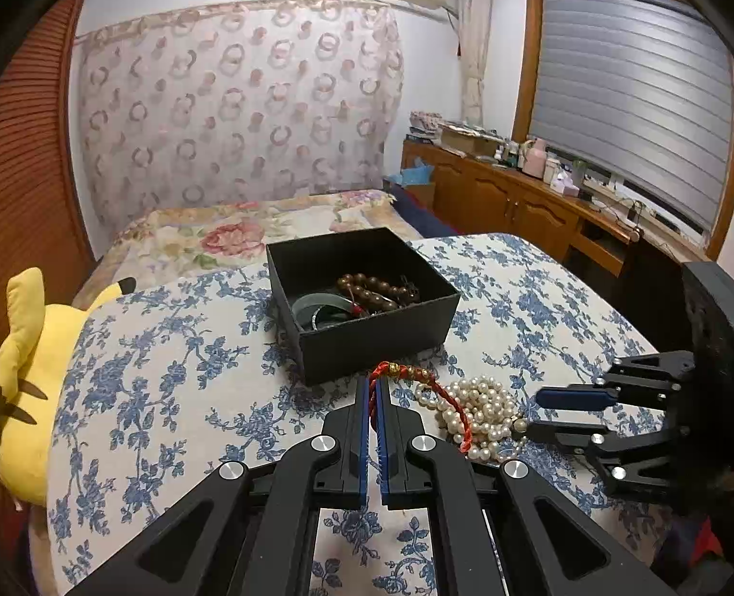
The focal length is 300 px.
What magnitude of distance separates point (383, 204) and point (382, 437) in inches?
52.82

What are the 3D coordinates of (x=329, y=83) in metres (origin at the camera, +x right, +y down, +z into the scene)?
(-0.263, -1.476, 1.623)

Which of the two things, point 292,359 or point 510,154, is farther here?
point 510,154

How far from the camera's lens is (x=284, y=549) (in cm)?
4.1

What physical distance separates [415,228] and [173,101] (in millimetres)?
1719

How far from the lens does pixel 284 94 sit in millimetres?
1566

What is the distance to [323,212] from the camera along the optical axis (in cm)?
123.5

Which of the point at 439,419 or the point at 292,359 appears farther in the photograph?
the point at 292,359

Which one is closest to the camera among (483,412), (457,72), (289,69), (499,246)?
(483,412)

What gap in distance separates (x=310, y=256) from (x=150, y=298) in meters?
0.20

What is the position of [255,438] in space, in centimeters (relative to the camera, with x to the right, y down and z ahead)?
(-7.5, 9.2, 17.1)

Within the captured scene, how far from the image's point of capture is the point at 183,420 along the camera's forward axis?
6.73 inches

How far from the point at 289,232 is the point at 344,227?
21.4cm

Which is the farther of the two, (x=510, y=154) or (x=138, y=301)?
(x=510, y=154)

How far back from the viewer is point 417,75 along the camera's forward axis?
1792 millimetres

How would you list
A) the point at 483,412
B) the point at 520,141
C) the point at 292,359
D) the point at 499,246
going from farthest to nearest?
1. the point at 520,141
2. the point at 499,246
3. the point at 292,359
4. the point at 483,412

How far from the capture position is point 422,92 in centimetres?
190.4

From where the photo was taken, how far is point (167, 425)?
0.16m

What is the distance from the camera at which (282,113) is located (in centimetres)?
164.0

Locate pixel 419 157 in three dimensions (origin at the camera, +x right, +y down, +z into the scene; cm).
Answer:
(38.1, -104.8, 200.1)

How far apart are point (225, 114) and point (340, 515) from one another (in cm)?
208.5

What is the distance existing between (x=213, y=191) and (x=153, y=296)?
1.82 m

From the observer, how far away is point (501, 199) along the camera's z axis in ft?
4.72
